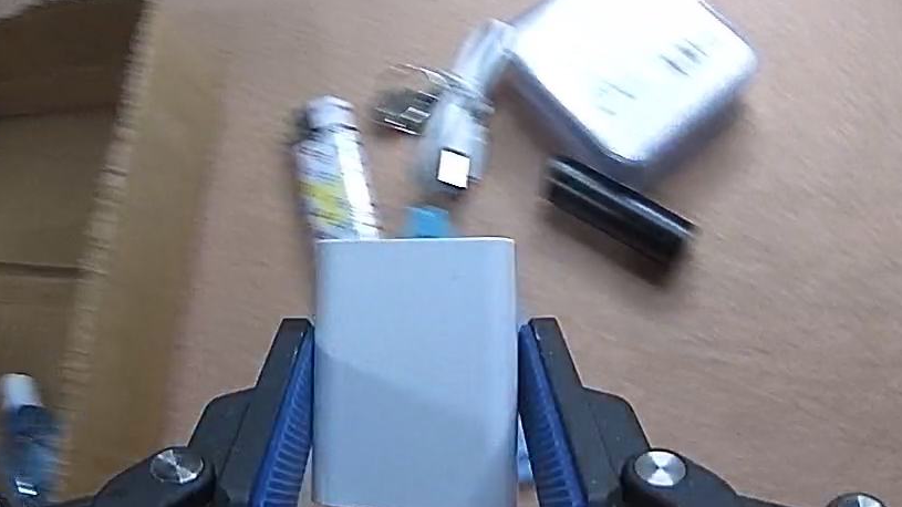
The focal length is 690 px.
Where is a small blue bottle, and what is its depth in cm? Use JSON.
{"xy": [32, 444], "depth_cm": 21.0}
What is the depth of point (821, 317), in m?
0.192
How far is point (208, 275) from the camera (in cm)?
24.7
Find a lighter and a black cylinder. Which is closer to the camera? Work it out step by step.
Lighter: at (334, 168), depth ≈ 24.4 cm
Black cylinder: at (619, 219), depth ≈ 21.0 cm
Comparison: 21.0 < 24.4
Closer: black cylinder
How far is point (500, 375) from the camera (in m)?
0.106
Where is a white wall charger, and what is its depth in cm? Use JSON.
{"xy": [413, 369], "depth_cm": 10.8}
